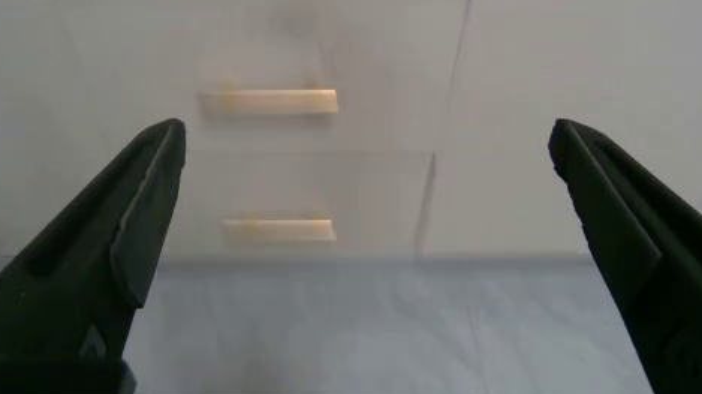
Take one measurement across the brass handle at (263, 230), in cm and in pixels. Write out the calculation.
Real span ≈ 16.1 cm
Endpoints: (225, 230), (333, 230)
Span in the image = 333 - 225 = 108 px
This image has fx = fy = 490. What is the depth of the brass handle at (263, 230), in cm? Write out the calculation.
Distance from the camera = focal length * real span / span in the image = 490 * 16.1 / 108 = 73.0 cm
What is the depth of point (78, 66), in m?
0.516
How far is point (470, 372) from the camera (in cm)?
67.8
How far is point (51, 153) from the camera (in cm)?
59.8
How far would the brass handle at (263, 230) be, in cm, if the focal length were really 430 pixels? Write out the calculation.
Distance from the camera = focal length * real span / span in the image = 430 * 16.1 / 108 = 64.1 cm
